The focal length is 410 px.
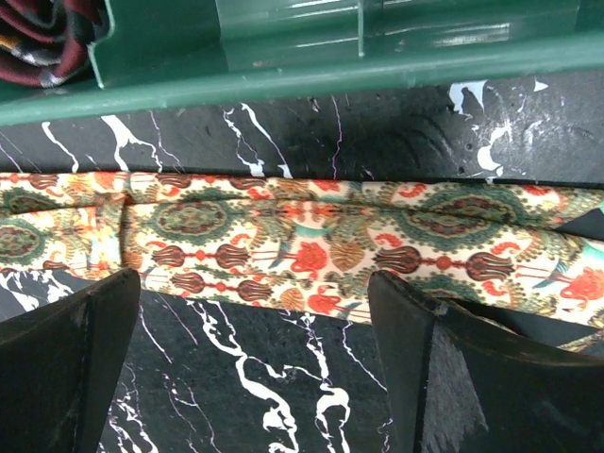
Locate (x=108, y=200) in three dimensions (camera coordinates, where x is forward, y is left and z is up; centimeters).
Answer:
(18.7, 9.2, 1.2)

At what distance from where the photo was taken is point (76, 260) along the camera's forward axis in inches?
7.69

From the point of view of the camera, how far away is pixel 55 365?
0.286 feet

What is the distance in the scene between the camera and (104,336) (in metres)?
0.11

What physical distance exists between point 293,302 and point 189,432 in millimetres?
170

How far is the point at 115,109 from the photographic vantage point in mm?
87

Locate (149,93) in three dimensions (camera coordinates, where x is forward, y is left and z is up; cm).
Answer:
(8.3, 3.2, 2.8)

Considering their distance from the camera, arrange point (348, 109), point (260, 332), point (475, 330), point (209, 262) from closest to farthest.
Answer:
point (475, 330)
point (348, 109)
point (209, 262)
point (260, 332)

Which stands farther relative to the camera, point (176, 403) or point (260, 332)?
point (176, 403)

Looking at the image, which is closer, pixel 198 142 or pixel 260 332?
pixel 198 142

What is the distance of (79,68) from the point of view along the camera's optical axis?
0.330 feet

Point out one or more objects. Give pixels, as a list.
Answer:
- rolled tie (14,38)

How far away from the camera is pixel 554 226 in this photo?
16.0 centimetres

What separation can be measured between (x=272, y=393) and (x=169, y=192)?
0.14 m

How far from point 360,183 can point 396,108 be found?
0.03m

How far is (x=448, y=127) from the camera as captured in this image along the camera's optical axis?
15.6 centimetres

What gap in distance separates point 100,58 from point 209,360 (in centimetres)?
19.7

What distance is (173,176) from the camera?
0.19m
